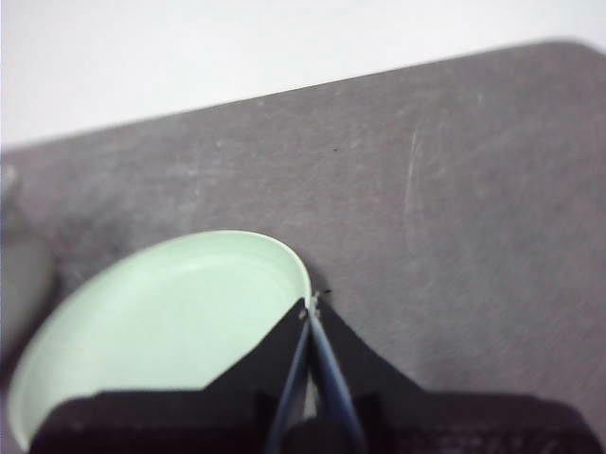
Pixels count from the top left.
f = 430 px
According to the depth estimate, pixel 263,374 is 3.3 in from the camera.
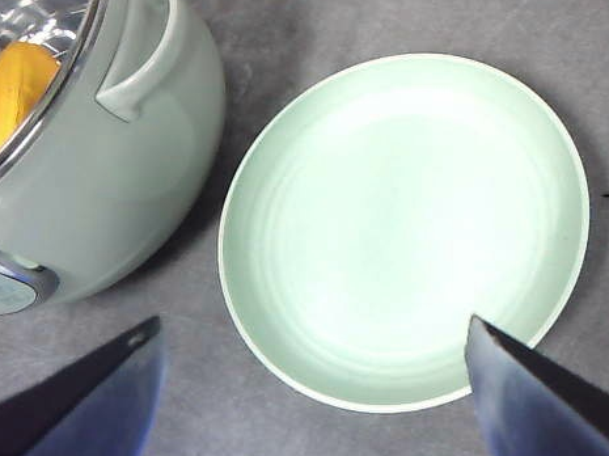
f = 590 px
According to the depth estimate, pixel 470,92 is 12.9 in from the camera.
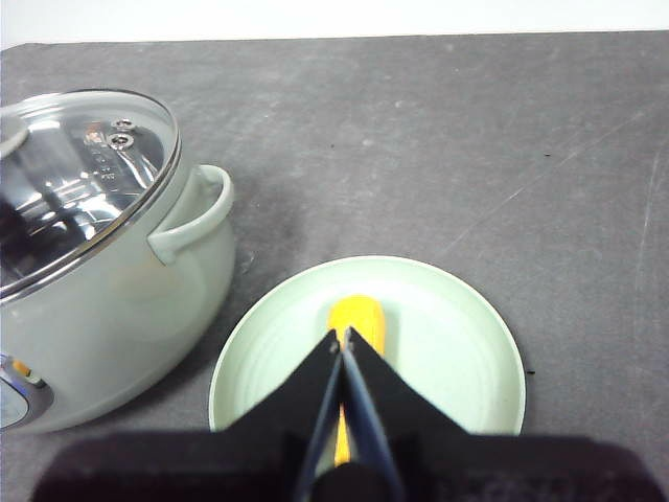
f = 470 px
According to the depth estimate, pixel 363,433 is 3.7 in from the camera.
